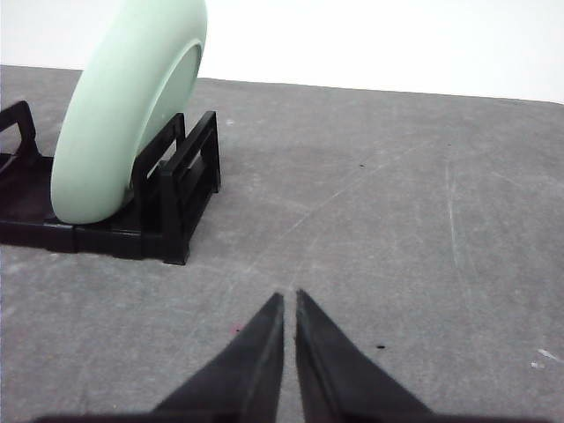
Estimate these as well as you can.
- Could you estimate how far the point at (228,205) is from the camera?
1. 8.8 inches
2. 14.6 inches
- 2. 14.6 inches
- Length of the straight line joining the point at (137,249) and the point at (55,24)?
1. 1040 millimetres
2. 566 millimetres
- 2. 566 millimetres
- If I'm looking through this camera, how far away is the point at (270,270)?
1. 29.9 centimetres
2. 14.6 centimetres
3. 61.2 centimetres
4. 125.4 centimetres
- 1. 29.9 centimetres
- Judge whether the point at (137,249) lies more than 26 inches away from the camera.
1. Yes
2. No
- 2. No
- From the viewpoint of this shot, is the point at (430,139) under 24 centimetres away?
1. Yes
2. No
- 2. No
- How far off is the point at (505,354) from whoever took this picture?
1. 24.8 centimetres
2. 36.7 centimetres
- 1. 24.8 centimetres
